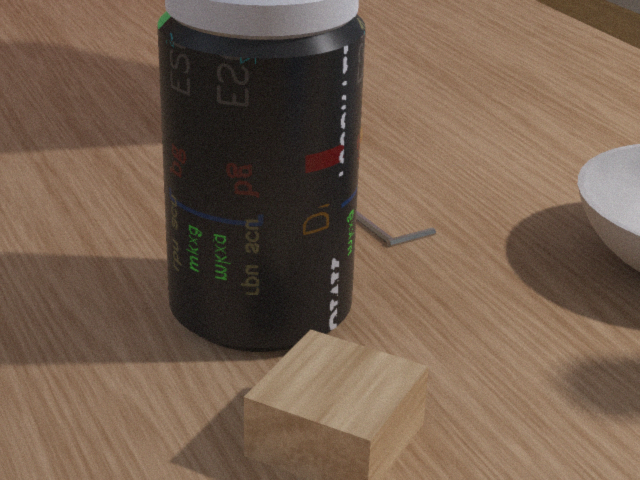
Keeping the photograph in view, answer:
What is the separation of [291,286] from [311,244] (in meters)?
0.019

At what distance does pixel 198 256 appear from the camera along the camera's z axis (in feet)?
1.454

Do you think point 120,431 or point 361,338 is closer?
point 120,431

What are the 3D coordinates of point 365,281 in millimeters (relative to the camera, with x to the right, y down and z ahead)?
(21, 19, 515)

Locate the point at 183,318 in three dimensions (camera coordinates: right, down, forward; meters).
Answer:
(-0.056, 0.032, 0.466)

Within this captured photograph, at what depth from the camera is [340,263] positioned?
45.7 cm

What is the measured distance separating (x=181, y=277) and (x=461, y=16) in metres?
0.483

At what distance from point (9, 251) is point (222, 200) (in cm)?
15.2

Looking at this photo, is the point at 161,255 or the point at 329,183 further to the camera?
the point at 161,255

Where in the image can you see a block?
[335,410]

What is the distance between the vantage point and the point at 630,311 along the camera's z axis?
49.9cm

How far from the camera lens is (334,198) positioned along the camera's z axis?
0.438 metres

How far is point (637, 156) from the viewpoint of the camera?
0.568 meters

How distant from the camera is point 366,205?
0.583 meters

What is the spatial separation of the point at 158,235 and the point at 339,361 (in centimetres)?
16.6

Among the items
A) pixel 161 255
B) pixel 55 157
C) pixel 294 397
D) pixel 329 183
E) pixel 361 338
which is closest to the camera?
pixel 294 397

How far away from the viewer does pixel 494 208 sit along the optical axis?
0.584 metres

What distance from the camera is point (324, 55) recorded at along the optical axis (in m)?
0.405
